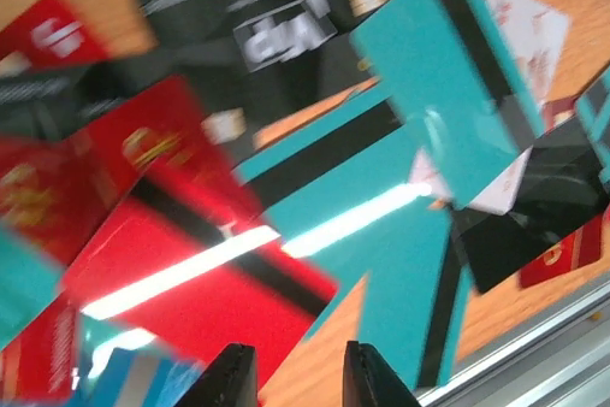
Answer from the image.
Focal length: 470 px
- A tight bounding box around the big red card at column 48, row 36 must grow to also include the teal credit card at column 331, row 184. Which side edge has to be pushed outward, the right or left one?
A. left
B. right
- B. right
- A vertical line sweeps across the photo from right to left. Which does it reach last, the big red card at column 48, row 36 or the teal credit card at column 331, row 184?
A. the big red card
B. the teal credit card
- A. the big red card
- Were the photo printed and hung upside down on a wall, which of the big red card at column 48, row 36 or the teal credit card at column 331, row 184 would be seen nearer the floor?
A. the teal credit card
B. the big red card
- B. the big red card
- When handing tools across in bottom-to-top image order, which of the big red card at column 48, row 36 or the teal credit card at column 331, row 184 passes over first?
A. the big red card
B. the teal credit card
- B. the teal credit card
